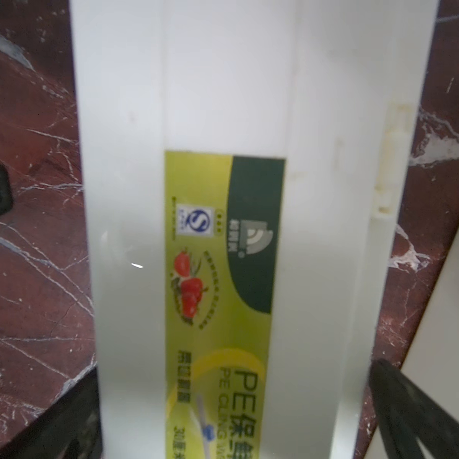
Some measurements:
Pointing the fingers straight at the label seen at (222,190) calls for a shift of 0.6 cm to the left and 6.7 cm up.
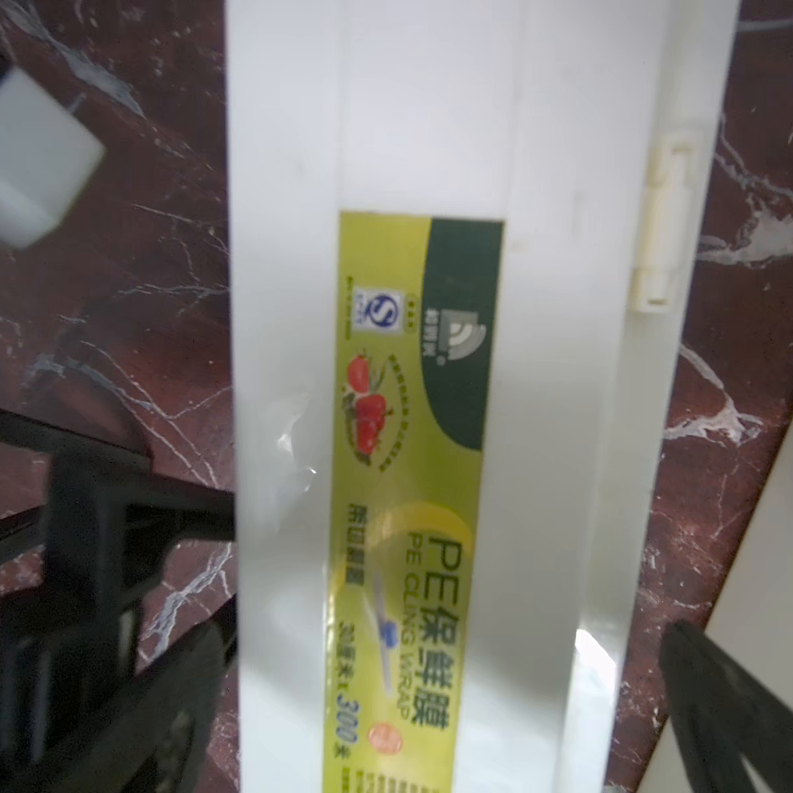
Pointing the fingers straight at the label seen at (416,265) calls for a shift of 0.5 cm to the left and 7.2 cm up.
